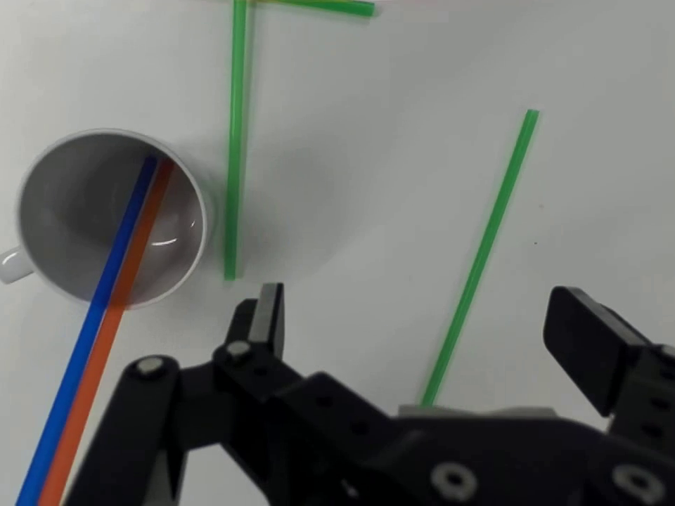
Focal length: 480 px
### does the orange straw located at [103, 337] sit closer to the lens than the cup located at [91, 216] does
yes

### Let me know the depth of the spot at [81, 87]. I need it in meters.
Maybe 0.31 m.

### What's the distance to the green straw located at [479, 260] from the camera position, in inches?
Around 14 in.

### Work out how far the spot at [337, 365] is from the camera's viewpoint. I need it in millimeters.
Somewhere near 367 mm.

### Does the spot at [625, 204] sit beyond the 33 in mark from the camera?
no

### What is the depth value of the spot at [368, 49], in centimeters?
Approximately 32 cm.

